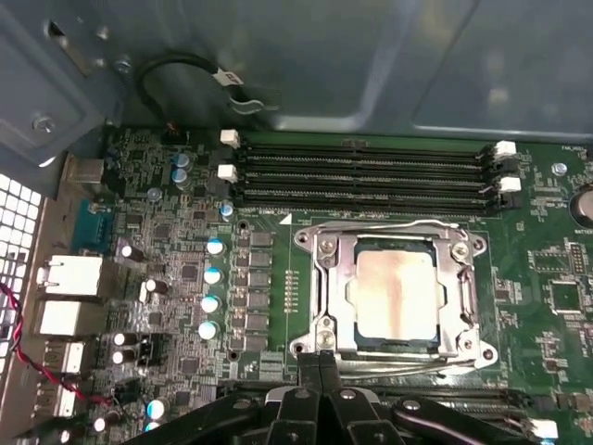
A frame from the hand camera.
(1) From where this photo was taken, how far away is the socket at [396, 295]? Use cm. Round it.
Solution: 18 cm
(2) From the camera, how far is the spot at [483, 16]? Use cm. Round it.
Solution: 13 cm
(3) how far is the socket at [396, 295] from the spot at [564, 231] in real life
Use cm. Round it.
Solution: 10 cm
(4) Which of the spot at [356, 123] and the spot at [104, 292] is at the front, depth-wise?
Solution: the spot at [104, 292]
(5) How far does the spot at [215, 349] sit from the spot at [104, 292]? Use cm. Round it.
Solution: 6 cm
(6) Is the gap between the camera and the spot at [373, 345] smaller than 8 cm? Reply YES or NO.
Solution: NO
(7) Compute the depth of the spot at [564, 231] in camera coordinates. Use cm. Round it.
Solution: 20 cm
